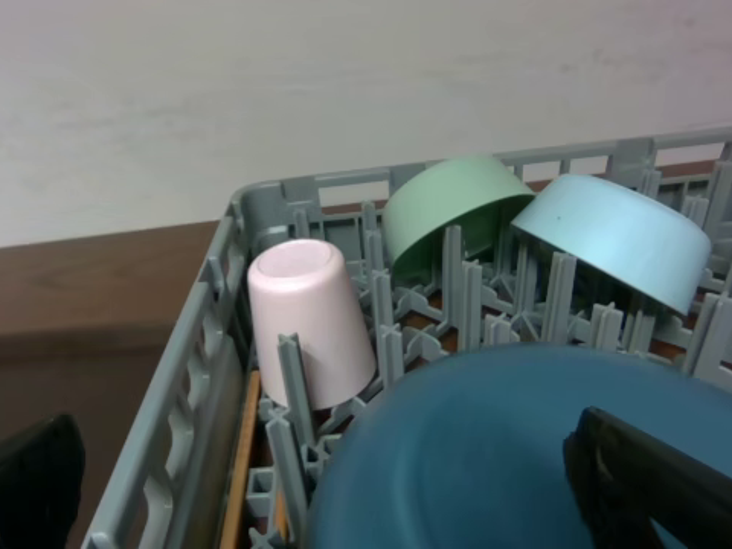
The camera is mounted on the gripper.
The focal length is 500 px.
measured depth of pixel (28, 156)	54.9 centimetres
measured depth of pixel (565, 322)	31.7 centimetres
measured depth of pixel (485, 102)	57.4 centimetres
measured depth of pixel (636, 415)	18.5 centimetres
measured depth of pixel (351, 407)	30.1 centimetres
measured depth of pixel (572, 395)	19.1 centimetres
